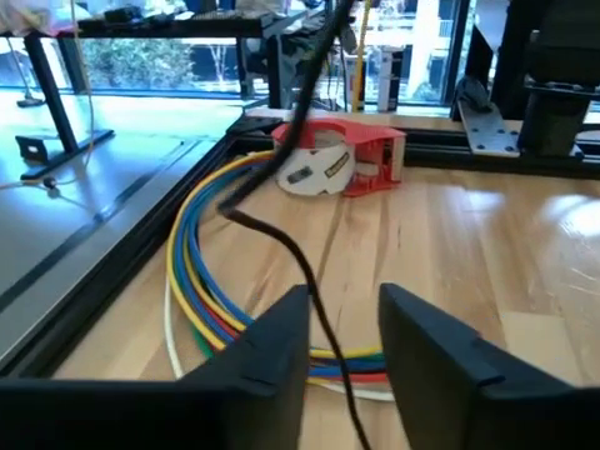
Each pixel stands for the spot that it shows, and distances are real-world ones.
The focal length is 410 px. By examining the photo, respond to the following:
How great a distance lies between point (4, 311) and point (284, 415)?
5.606 feet

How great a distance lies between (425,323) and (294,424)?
31 millimetres

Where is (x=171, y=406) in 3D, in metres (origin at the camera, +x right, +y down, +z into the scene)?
(-0.011, 0.016, 0.035)

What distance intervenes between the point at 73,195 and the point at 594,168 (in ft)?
7.467

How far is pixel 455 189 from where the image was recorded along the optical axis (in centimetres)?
42.1

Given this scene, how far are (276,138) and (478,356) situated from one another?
0.368 metres

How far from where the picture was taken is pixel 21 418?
3.5 cm

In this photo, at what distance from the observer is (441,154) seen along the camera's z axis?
0.456 m

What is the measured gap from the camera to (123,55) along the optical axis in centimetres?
331.3

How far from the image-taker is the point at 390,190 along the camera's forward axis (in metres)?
0.423

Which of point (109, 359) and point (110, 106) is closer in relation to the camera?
point (109, 359)

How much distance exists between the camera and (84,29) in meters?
1.718

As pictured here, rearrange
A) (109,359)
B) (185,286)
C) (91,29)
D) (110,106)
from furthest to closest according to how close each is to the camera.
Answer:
1. (110,106)
2. (91,29)
3. (185,286)
4. (109,359)

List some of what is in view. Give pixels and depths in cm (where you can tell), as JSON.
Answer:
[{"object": "strand", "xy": [269, 231]}, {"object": "red tape dispenser", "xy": [331, 158], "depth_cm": 39.2}]

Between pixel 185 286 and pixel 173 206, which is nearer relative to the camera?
pixel 185 286

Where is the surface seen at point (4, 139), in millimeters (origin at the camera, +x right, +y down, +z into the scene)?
(-2053, -595, 2778)

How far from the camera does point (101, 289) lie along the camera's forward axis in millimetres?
290

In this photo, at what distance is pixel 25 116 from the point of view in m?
3.117
